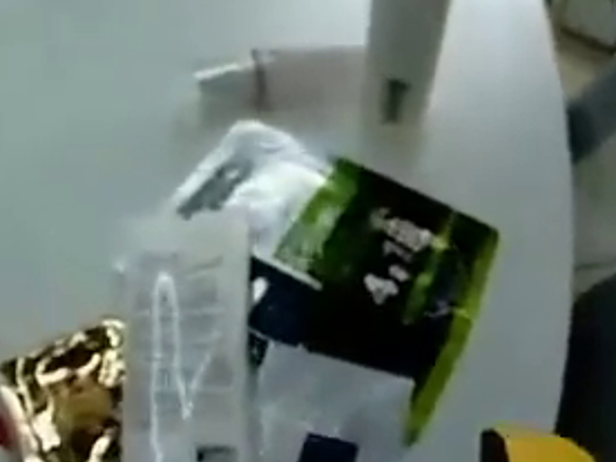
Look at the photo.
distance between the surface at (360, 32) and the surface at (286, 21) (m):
0.06
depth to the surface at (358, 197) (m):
0.24
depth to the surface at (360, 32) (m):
0.34
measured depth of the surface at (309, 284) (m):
0.21
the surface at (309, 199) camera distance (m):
0.24
